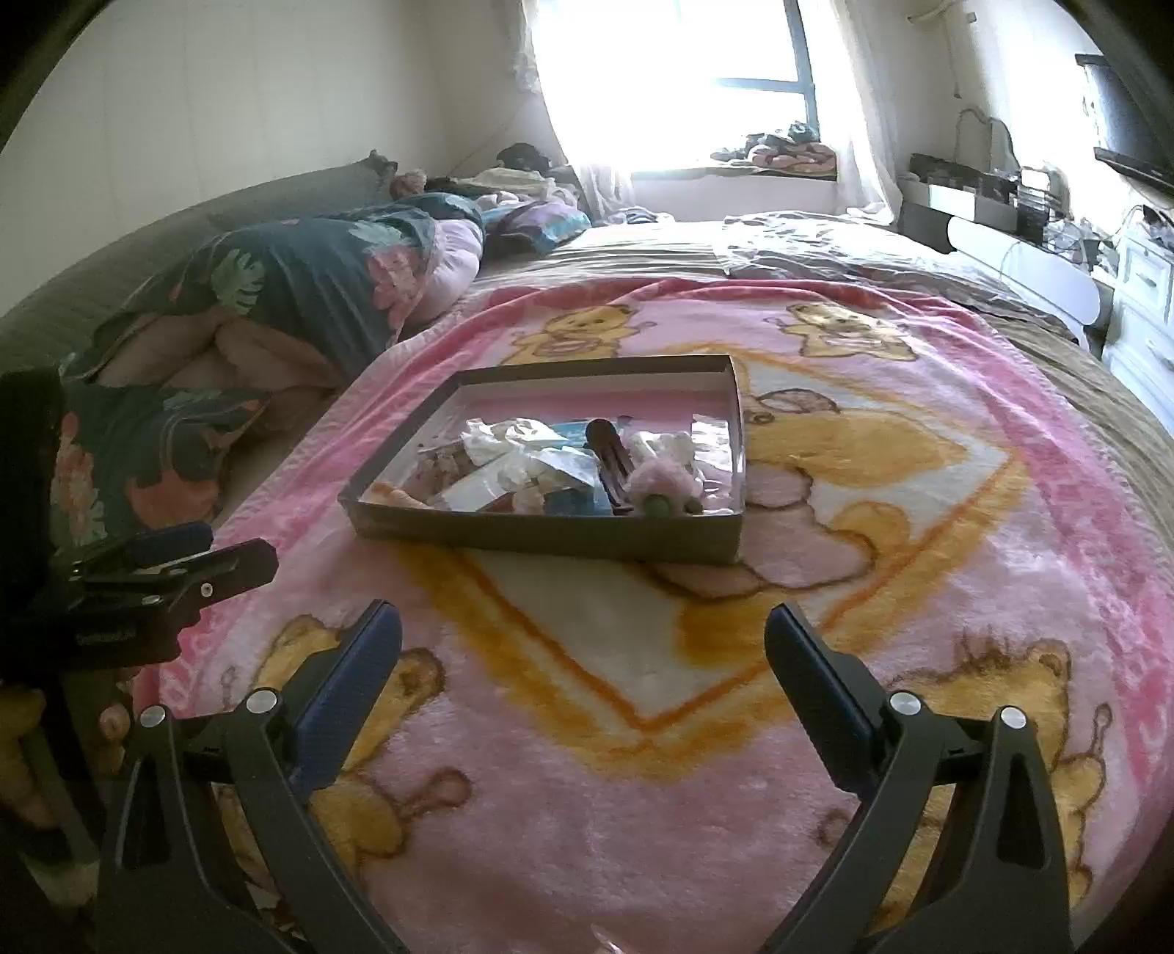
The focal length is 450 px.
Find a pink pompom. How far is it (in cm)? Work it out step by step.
Position in the image: (658, 478)
Opposite edges: (627, 480), (697, 489)
Span in the image = sqrt((697 - 627)^2 + (489 - 480)^2) = 71 px
Real span ≈ 4.1 cm
Depth = focal length * real span / span in the image = 450 * 4.1 / 71 = 26.0 cm
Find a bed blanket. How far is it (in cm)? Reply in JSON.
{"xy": [580, 750], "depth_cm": 18.1}
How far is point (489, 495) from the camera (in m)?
0.323
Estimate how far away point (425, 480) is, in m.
0.351
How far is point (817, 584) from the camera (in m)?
0.235
